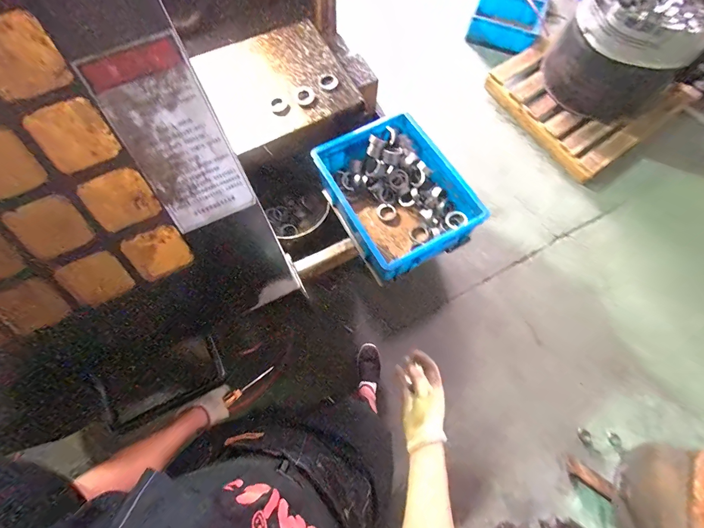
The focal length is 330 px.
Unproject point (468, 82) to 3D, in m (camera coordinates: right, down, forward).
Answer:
(0.664, -1.038, 1.853)

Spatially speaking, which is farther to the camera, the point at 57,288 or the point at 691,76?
the point at 691,76

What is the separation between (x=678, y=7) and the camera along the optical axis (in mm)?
1411

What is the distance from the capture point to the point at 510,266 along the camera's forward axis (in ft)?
5.043

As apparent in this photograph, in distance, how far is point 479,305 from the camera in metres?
1.517

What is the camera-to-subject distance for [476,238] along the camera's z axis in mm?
1560

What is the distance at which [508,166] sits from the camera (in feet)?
4.982

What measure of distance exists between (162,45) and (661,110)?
2.281 metres

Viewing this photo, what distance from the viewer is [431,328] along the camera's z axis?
1573mm

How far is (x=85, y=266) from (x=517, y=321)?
4.961 ft

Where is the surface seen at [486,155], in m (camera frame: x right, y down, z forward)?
(0.651, -0.524, 1.572)

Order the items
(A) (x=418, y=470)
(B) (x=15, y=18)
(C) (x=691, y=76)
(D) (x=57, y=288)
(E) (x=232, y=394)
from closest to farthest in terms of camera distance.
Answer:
(B) (x=15, y=18), (D) (x=57, y=288), (A) (x=418, y=470), (E) (x=232, y=394), (C) (x=691, y=76)

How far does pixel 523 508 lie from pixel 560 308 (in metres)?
0.788

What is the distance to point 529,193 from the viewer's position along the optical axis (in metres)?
1.545

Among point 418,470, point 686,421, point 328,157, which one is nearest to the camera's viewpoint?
point 418,470

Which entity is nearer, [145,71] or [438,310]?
[145,71]

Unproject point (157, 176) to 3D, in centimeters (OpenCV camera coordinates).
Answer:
(-20.2, -9.1, 33.7)

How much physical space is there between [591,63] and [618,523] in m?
1.975

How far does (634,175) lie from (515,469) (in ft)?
4.902

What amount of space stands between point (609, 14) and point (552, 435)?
5.674ft

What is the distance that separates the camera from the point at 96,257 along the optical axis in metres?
0.348

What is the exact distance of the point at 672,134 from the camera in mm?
1726

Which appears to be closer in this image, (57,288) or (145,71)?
(145,71)
